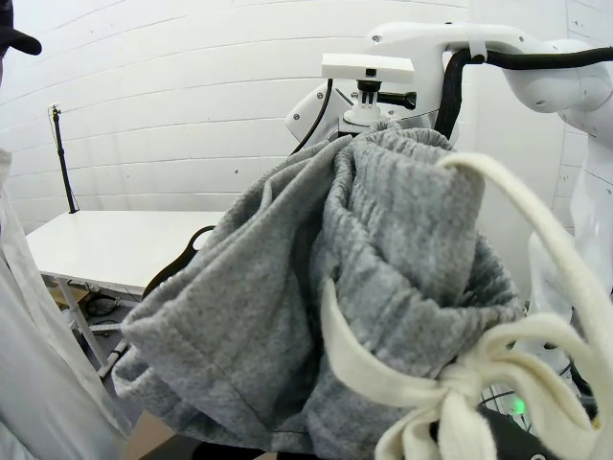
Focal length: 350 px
- Distance from point <61, 416> to point <547, 119>? Answer in meters.
- 2.00 m
- Looking at this photo, what's the depth of point <532, 143>? Answer in meters.
- 1.40 m
- How far from the camera would you say point <484, 66> is? Answer in meters.
- 1.29 m
- Which one is less deep in the scene, point <133, 176> or point <254, 50>?
- Point <254, 50>
- Which is closer to the camera if you compare point <61, 416> and point <198, 154>?
- Point <61, 416>
- How far into the scene is point <547, 119>, counting from the camera? Answer in meters.
- 1.34 m
